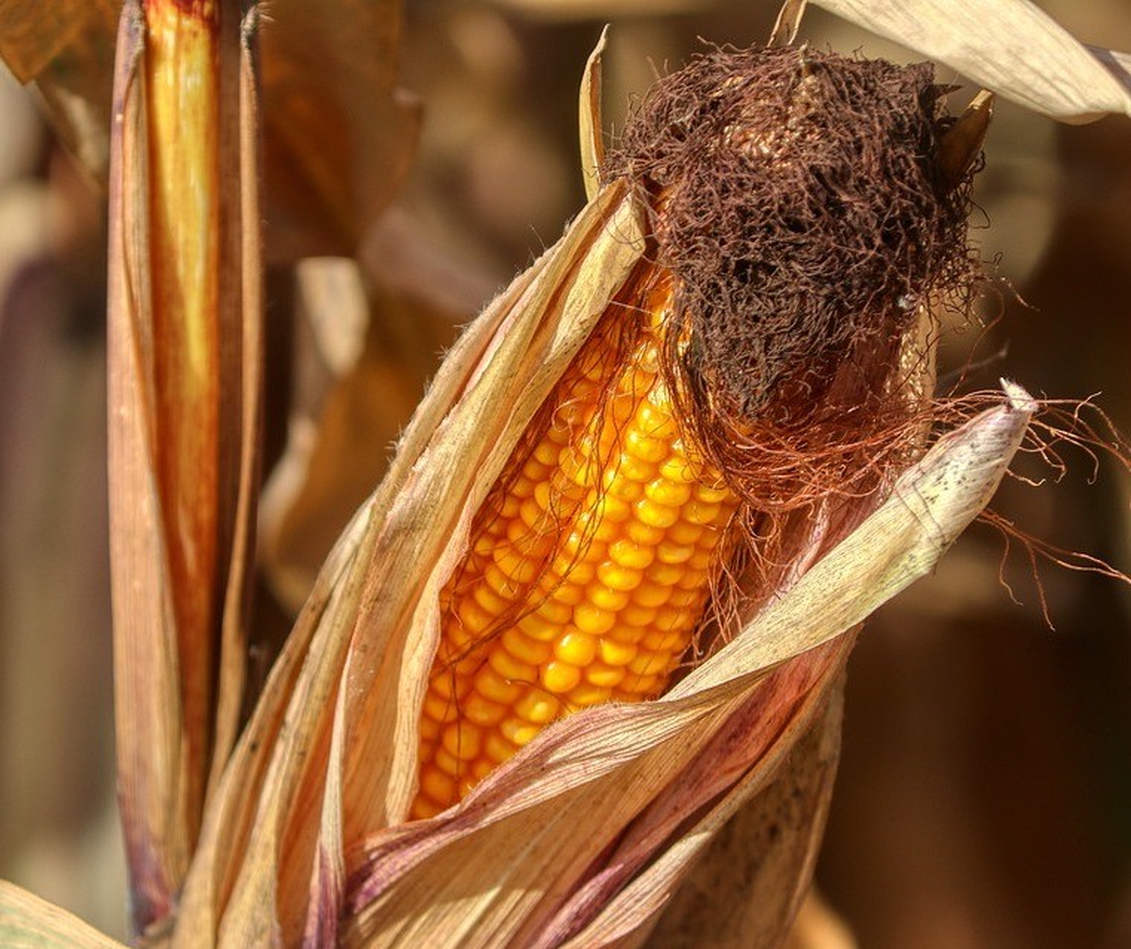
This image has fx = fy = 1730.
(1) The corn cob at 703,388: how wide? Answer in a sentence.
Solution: I'd estimate 5.6 cm.
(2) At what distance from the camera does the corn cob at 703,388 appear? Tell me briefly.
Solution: Close to 29.8 cm.
